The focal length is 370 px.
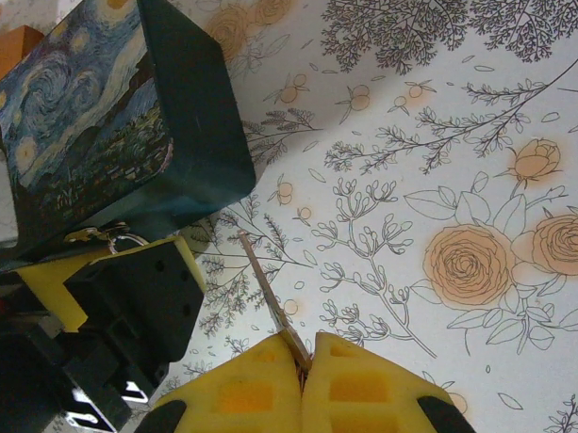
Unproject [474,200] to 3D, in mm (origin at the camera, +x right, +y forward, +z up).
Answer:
(89, 174, 7)

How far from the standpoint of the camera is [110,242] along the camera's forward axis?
0.702 feet

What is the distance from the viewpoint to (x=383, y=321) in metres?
0.19

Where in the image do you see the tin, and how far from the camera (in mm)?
(115, 133), 188 mm

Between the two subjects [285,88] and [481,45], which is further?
[285,88]

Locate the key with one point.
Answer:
(267, 289)

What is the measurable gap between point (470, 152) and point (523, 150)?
0.02 meters

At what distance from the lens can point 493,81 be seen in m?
0.18

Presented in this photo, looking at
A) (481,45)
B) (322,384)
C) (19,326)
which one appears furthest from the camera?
(481,45)

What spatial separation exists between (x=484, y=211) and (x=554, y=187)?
0.03 m

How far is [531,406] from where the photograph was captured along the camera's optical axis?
0.506 feet

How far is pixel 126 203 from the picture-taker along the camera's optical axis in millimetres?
188

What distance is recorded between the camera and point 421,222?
0.18 meters

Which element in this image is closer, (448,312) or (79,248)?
(448,312)

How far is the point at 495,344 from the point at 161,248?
0.16m

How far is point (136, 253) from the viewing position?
0.563 feet

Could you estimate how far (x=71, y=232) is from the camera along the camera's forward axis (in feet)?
0.65

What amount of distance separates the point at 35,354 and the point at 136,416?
15.6 cm

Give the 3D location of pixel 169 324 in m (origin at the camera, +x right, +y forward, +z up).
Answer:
(-0.057, 0.177, -0.052)
